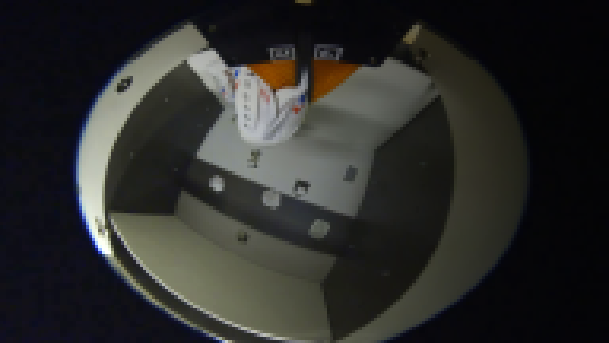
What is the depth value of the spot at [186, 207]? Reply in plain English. About 30.5 cm from the camera.
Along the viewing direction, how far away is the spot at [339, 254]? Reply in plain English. Looks like 28.4 cm.
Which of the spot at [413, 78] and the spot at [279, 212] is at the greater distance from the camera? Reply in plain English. The spot at [279, 212], it's more distant.
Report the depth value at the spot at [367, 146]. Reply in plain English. It's about 36.2 cm away.
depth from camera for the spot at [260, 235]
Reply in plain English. Roughly 29.8 cm.
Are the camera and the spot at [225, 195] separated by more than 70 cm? Nope
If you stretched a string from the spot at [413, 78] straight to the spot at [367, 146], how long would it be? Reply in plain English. roughly 24.6 cm
